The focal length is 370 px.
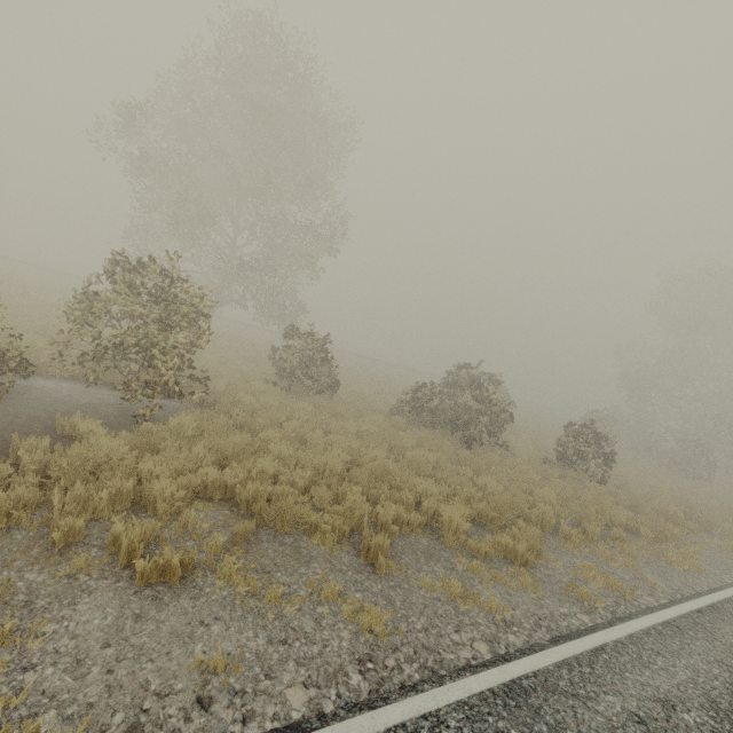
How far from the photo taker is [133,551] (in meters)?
4.02

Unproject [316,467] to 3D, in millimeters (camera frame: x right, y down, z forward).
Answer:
(-1048, 2133, 7711)

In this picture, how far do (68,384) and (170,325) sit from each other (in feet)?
11.8

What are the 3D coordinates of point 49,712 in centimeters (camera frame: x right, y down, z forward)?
(-221, 242, 256)

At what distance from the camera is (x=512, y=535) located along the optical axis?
297 inches

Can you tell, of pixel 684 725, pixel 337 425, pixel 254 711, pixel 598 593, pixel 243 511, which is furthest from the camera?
pixel 337 425

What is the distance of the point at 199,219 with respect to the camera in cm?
2056

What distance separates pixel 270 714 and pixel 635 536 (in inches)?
444

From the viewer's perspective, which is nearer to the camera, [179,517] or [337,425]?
[179,517]

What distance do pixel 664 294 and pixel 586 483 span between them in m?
33.4

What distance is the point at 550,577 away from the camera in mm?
6555

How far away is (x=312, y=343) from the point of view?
15.0 meters

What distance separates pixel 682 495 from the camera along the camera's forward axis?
57.4 ft

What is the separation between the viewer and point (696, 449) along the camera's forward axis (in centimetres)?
2670

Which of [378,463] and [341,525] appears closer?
[341,525]

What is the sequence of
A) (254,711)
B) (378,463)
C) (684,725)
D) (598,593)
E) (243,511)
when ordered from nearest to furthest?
(254,711) → (684,725) → (243,511) → (598,593) → (378,463)

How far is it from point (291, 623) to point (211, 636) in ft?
2.68

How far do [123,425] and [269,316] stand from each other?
19.0 m

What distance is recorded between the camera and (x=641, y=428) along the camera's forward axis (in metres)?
34.8

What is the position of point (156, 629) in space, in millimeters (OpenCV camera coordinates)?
(-1947, 2435, 3395)

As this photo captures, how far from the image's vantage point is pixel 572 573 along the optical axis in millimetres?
6980

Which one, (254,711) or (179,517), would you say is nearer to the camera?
(254,711)
